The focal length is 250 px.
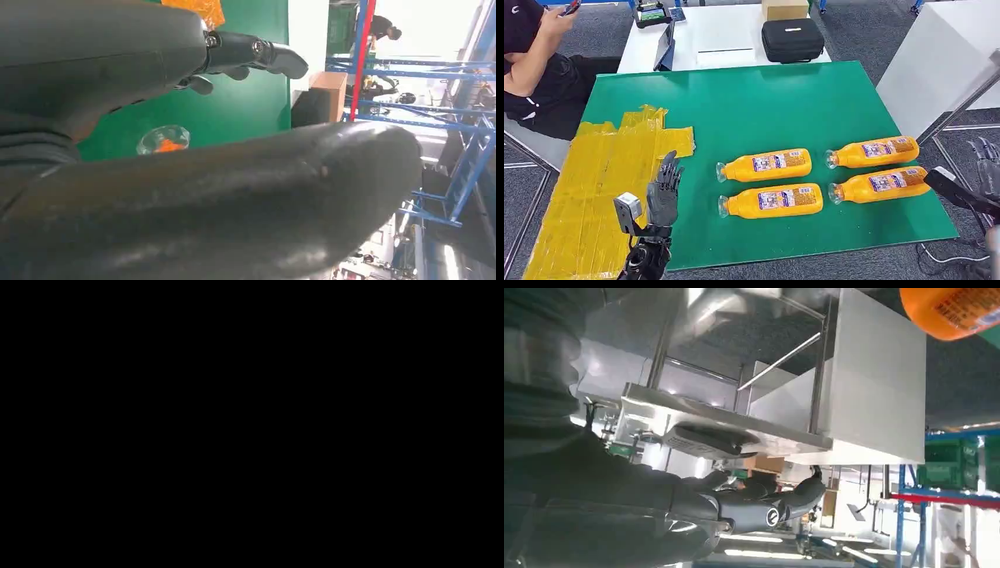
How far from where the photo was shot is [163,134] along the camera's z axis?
29.0 centimetres

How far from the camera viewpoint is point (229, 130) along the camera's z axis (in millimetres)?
487

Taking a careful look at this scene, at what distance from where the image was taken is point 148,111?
30.5cm
